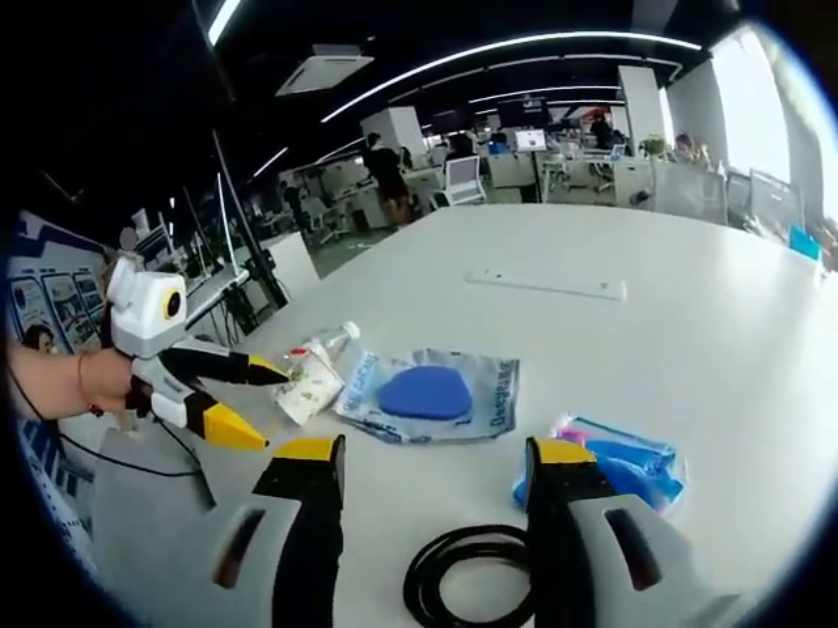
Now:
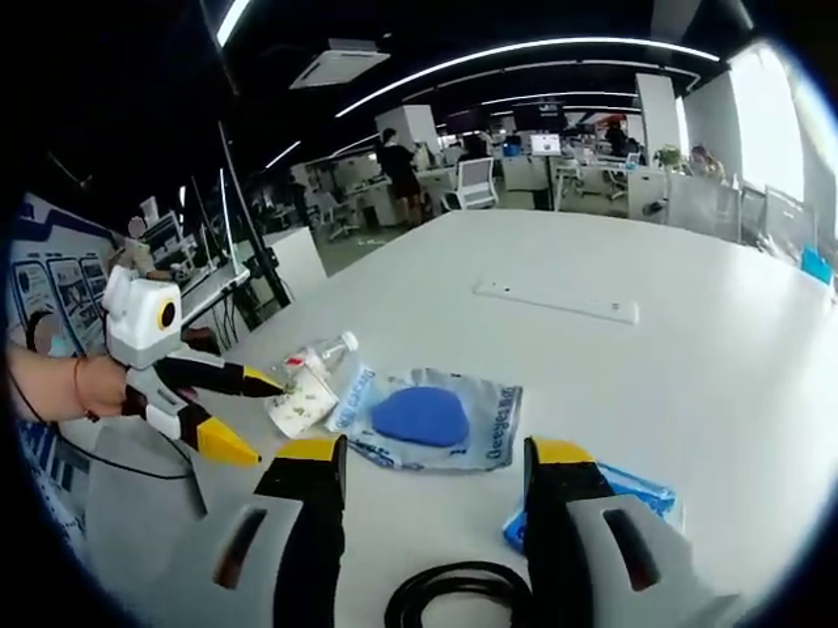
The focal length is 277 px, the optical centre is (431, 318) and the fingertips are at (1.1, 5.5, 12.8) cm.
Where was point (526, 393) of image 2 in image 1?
[524, 364]
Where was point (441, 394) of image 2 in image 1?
[443, 371]
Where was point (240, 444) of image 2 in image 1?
[247, 428]
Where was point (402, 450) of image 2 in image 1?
[409, 426]
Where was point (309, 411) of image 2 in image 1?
[317, 395]
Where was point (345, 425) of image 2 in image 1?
[351, 408]
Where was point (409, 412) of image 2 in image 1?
[413, 391]
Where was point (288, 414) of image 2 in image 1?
[296, 399]
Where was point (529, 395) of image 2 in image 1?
[526, 366]
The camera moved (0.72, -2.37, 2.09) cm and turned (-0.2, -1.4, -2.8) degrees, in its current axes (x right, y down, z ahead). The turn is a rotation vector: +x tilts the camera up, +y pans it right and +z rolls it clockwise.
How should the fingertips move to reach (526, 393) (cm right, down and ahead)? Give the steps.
Same point in image 1: (524, 364)
Lens distortion: too large to triangulate
Depth ≈ 29.5 cm
Right of the camera ≈ 10.9 cm
Down from the camera ≈ 8.6 cm
Offset = (right, down, depth) − fingertips = (10.9, 8.6, 29.5) − (1.1, 5.5, 12.8) = (9.8, 3.1, 16.7) cm
Between the fingers? no
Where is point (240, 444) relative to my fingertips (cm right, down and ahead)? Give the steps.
Same point in image 1: (247, 428)
Lens distortion: too large to triangulate
Depth ≈ 14.1 cm
Right of the camera ≈ -13.1 cm
Down from the camera ≈ 8.6 cm
Offset = (right, down, depth) − fingertips = (-13.1, 8.6, 14.1) − (1.1, 5.5, 12.8) = (-14.2, 3.1, 1.3) cm
Between the fingers? no
